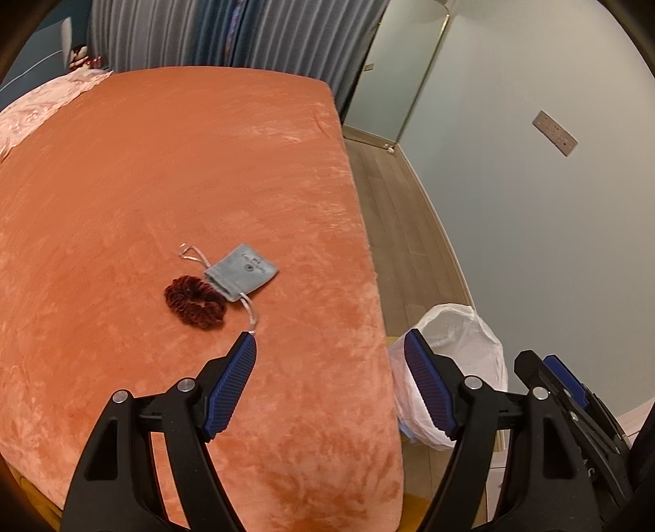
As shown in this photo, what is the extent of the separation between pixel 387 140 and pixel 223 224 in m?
1.953

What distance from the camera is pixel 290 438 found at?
9.77 inches

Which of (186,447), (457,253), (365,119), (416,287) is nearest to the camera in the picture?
(186,447)

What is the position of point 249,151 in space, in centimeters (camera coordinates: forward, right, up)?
(54.1, -19.1, 27.6)

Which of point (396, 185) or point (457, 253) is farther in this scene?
point (396, 185)

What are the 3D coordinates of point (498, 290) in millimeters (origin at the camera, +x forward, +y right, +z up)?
(958, 772, -111)

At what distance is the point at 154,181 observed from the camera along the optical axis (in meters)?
0.410

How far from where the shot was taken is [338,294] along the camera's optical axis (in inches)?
15.42

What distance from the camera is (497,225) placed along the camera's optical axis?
98.6cm

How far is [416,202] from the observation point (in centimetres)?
156.2

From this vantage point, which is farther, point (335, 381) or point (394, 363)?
point (394, 363)

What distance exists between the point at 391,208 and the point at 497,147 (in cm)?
72.5

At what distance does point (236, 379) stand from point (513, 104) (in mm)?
1458

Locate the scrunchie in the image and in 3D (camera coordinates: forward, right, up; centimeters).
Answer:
(195, 302), at (29.8, -17.5, -4.8)

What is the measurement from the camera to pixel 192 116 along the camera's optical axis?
0.584m

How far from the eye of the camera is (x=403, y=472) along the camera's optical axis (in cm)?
25.9

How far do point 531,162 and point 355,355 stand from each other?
1.117 m

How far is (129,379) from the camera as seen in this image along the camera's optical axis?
0.721ft
